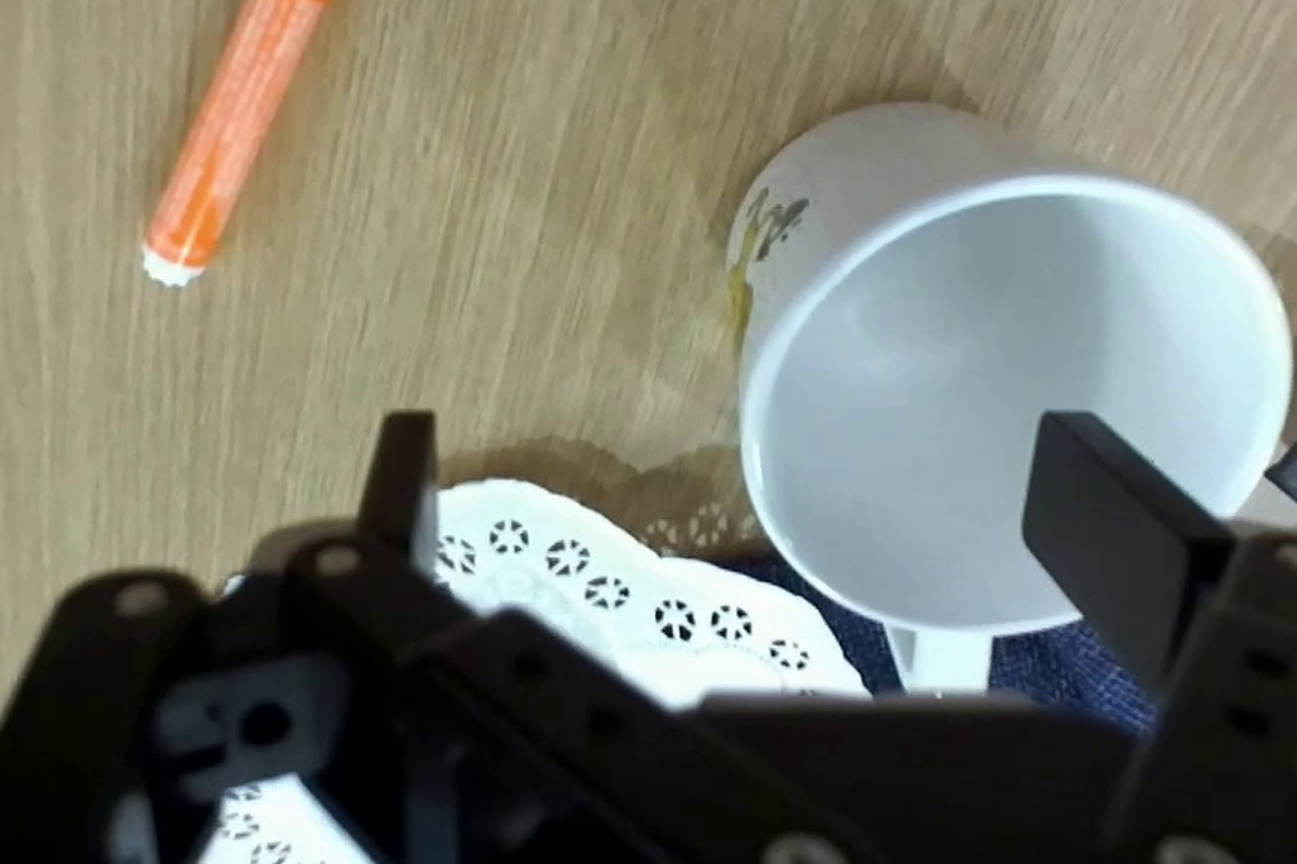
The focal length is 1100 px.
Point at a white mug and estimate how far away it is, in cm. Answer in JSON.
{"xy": [984, 288], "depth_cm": 27.4}
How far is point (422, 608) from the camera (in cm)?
10.5
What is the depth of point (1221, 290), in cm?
19.1
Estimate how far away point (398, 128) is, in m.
0.260
